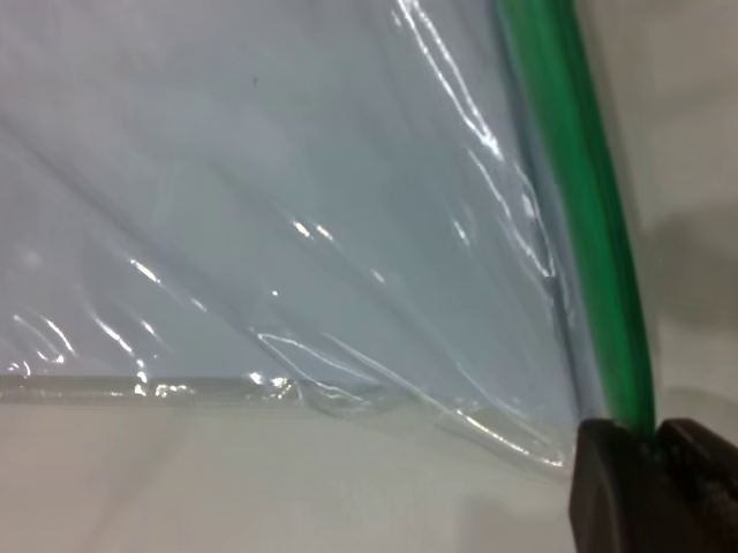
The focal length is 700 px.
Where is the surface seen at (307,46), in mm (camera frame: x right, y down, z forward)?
(-14, -61, 183)

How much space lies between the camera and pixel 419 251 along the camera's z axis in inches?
6.89

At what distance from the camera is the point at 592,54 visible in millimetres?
159

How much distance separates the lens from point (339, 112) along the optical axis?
0.181 meters

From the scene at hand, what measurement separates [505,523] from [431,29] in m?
0.121

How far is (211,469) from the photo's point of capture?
197 mm

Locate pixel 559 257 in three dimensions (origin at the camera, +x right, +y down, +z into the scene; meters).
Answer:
(0.045, -0.006, 0.160)

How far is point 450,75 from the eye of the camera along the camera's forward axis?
17.0 centimetres

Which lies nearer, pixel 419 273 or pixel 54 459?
pixel 419 273

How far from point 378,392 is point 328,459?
0.023 metres

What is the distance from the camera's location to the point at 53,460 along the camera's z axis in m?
0.216

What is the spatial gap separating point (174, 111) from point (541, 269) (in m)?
0.110

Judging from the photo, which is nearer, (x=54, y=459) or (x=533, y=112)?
(x=533, y=112)

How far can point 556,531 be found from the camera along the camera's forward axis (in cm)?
16.6

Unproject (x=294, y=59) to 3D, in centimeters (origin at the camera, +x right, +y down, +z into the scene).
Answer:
(-1.8, -5.9, 18.5)

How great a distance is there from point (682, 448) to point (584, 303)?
43 millimetres

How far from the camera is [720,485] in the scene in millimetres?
109

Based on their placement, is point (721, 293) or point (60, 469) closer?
point (721, 293)

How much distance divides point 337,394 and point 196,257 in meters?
0.055

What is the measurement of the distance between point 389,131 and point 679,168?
6.8 cm

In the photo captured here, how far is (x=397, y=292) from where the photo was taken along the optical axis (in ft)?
0.583
